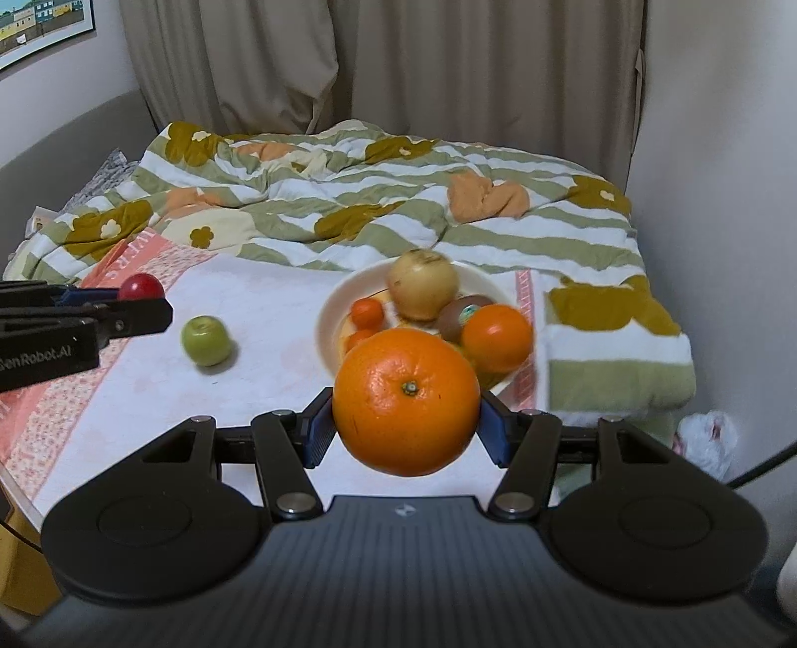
[INFO] true width of the orange at 405,395: 4.9 centimetres
[INFO] camera range to the orange at 405,395: 11.1 centimetres
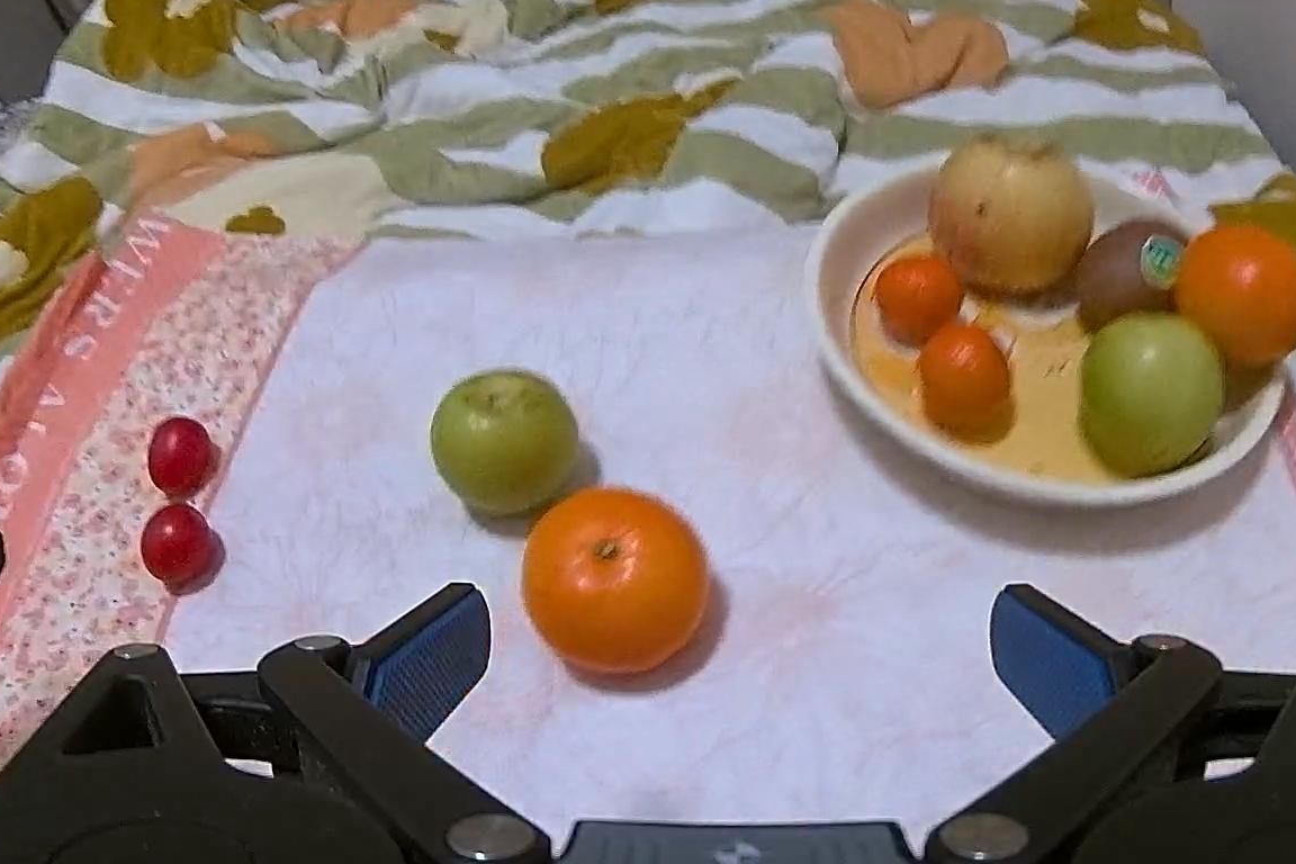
[INFO] camera range to the kiwi: 30.6 centimetres
